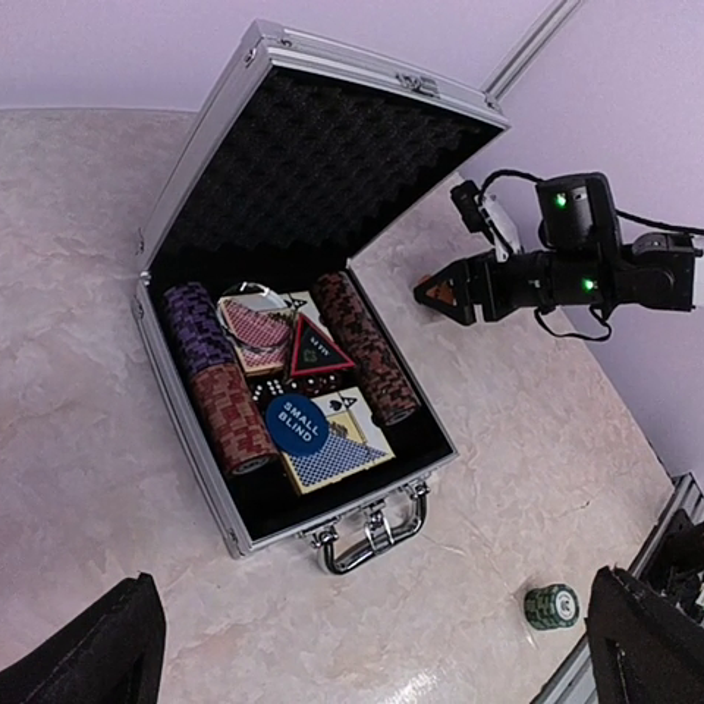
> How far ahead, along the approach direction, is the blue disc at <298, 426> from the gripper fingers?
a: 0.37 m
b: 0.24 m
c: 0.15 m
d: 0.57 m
b
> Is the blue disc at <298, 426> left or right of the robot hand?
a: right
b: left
b
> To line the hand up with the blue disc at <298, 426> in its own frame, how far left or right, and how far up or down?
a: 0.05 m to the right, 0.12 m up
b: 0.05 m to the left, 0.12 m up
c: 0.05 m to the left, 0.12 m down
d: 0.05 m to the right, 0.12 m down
c
